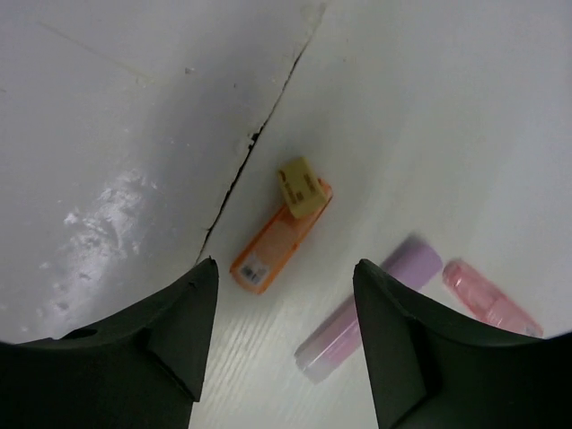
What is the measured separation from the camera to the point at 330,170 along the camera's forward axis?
0.756ft

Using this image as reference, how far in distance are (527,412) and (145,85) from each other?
0.228 metres

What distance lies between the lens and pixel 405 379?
0.084 m

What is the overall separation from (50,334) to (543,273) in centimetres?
33.3

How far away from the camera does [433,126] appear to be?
23.6cm

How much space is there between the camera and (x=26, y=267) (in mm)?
210

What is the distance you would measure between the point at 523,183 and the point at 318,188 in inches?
6.10

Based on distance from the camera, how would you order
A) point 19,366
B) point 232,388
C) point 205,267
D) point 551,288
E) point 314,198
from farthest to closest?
1. point 551,288
2. point 232,388
3. point 314,198
4. point 205,267
5. point 19,366

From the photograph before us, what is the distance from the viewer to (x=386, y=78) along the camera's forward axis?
0.759 ft

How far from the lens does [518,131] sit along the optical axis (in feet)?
0.797

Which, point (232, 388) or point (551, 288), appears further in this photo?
point (551, 288)

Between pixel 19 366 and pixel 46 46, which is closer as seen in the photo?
pixel 19 366

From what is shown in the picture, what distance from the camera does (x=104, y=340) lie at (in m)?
0.070

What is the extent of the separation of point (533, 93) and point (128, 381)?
29.3 centimetres

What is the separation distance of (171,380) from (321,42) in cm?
21.1

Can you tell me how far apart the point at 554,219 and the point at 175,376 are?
0.275 metres

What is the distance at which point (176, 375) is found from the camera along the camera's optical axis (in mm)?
94

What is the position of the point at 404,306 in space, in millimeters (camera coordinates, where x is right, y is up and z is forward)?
(32, -25, 94)

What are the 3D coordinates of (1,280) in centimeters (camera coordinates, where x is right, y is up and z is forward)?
(-16.8, -3.9, 20.9)

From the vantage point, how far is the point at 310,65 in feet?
0.742

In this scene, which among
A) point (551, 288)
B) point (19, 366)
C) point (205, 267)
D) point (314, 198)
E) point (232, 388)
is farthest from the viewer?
point (551, 288)

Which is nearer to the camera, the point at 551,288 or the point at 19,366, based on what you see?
the point at 19,366

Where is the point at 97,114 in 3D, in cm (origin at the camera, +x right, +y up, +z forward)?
(-11.2, 5.9, 21.0)
